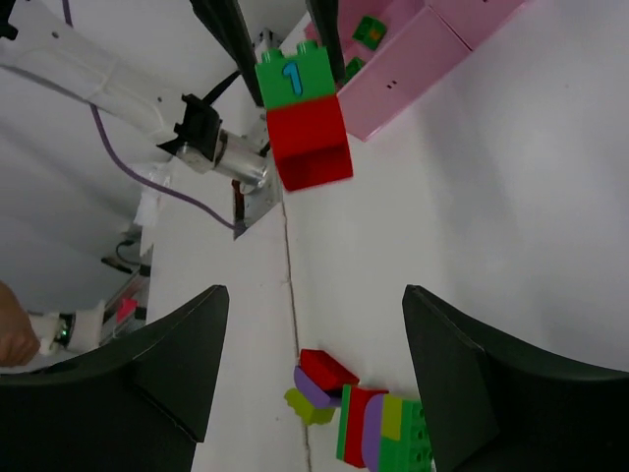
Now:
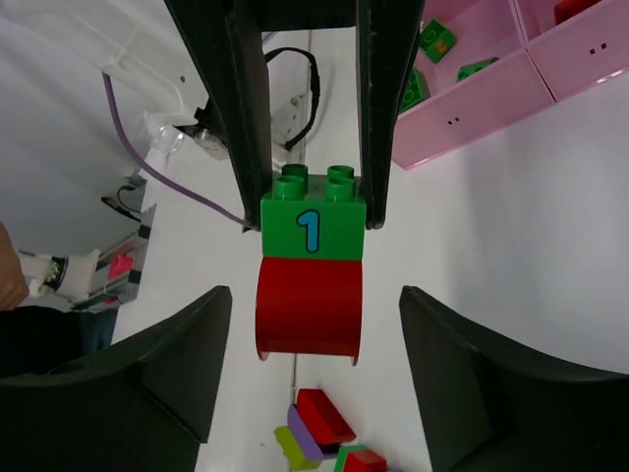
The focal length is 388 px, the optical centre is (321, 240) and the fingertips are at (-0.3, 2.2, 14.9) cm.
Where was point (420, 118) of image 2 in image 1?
[362, 86]
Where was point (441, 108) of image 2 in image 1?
[378, 72]
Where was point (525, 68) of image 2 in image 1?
[435, 23]
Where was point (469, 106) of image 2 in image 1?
[402, 66]
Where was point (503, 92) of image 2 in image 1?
[425, 48]
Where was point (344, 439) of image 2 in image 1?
[348, 382]
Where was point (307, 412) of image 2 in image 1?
[311, 369]
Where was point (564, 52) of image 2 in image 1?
[463, 3]
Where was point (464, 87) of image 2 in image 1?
[391, 47]
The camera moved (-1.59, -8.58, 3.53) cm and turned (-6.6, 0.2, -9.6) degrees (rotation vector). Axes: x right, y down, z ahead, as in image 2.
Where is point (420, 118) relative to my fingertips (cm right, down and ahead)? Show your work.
Same point in image 1: (362, 86)
Lens distortion: small
Corrected for the turn = (362, 86) rotated by (6.6, -0.2, 9.6) degrees = (393, 41)
Shift in y = 41 − 118 = -77 px
Pixels from centre = 41 − 240 = -199 px
Depth = (focal length × move down − pixels from centre × move ahead) / shift = (388 × (-8.58) − (-199) × 3.53) / (-77) = (-3329.04 − (-702.47)) / (-77) = -2626.57 / (-77) = 34.1 cm
Right of the camera = (x − centre x) × depth / focal length = (420 − 321) × 34.1 / 388 = 8.7 cm
Down from the camera = (y − centre y) × depth / focal length = (118 − 240) × 34.1 / 388 = -10.7 cm
From the fingertips = (right, down, depth) − fingertips = (8.7, -10.7, 34.1) − (-0.3, 2.2, 14.9) = (9.0, -12.9, 19.2) cm
Between the fingers? no
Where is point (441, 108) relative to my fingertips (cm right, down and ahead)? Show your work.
Same point in image 1: (378, 72)
Lens distortion: small
Corrected for the turn = (378, 72) rotated by (6.6, -0.2, 9.6) degrees = (413, 29)
Shift in y = 29 − 108 = -79 px
Pixels from centre = 29 − 240 = -211 px
Depth = (focal length × move down − pixels from centre × move ahead) / shift = (388 × (-8.58) − (-211) × 3.53) / (-79) = (-3329.04 − (-744.83)) / (-79) = -2584.21 / (-79) = 32.7 cm
Right of the camera = (x − centre x) × depth / focal length = (441 − 321) × 32.7 / 388 = 10.1 cm
Down from the camera = (y − centre y) × depth / focal length = (108 − 240) × 32.7 / 388 = -11.1 cm
From the fingertips = (right, down, depth) − fingertips = (10.1, -11.1, 32.7) − (-0.3, 2.2, 14.9) = (10.4, -13.3, 17.8) cm
Between the fingers? no
